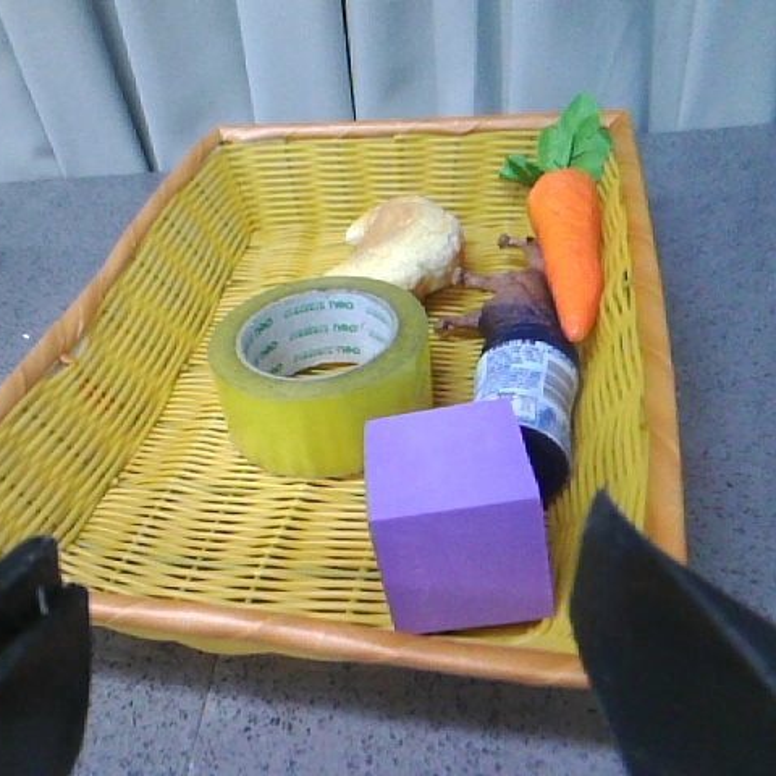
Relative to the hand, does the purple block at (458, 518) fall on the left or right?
right

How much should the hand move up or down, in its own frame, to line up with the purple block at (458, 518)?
down by 7.2 cm

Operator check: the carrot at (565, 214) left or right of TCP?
right

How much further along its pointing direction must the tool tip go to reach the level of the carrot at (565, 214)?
33.8 cm

